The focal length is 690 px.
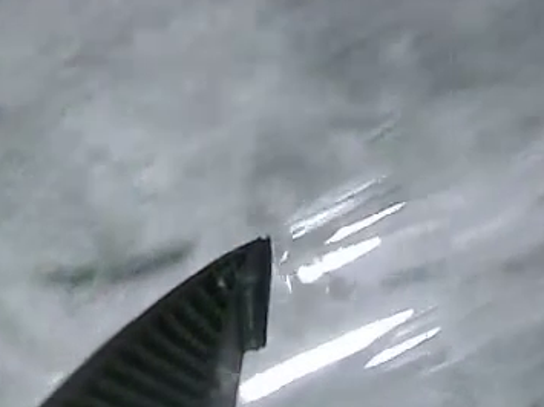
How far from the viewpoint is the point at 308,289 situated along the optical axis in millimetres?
170

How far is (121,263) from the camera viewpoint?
0.584 feet

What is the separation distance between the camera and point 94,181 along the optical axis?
6.73 inches

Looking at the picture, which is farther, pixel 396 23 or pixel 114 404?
pixel 396 23

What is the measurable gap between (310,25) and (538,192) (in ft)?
0.204

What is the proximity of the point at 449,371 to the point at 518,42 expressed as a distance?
0.082 meters

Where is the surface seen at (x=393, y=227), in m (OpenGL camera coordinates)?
(0.028, -0.006, -0.159)

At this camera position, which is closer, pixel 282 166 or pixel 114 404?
pixel 114 404

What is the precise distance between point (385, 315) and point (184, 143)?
6.3cm

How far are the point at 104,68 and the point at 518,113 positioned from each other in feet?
0.303

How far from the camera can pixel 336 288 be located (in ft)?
0.550

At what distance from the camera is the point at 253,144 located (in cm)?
15.9

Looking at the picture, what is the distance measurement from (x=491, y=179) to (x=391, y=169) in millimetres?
22

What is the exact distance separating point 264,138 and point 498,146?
2.07 inches

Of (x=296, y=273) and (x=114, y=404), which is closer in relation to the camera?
(x=114, y=404)

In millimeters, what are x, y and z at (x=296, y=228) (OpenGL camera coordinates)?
(6, -6, -165)

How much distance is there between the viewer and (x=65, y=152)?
6.65 inches

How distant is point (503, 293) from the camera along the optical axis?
0.520ft

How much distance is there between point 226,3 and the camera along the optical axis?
148mm

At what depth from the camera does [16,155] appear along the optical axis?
0.563ft

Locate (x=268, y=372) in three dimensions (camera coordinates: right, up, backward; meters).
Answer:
(-0.001, -0.043, -0.180)
